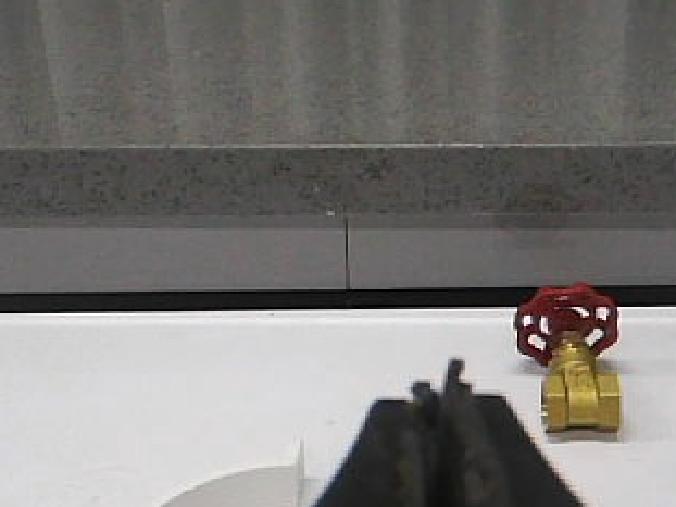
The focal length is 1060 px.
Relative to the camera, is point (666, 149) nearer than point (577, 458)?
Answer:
Nope.
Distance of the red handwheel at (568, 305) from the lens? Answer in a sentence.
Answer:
It's roughly 20.0 inches from the lens.
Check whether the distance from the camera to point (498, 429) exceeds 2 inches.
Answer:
Yep.
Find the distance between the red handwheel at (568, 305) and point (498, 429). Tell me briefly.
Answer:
Looks like 16.1 inches.
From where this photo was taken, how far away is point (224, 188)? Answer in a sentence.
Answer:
Its depth is about 22.6 inches.
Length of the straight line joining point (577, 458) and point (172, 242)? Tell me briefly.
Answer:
Looks like 10.2 inches.
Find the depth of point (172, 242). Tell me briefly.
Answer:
Maybe 23.7 inches.
